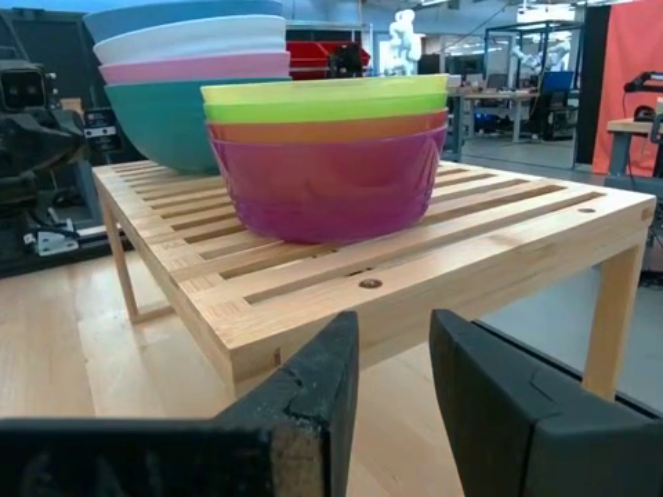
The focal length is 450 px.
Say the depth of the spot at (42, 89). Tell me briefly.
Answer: It's 0.526 metres away.
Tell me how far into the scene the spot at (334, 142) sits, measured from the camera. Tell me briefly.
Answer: It's roughly 0.177 metres from the lens.
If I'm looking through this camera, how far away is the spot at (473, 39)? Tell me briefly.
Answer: 5.850 metres.
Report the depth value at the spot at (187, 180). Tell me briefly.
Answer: About 0.361 metres from the camera.
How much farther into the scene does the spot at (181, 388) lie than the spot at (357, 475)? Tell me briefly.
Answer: About 0.094 metres further away.
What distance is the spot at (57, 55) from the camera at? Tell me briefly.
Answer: The depth is 4.237 metres.
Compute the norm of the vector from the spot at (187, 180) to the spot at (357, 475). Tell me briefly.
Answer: Looks like 0.252 metres.
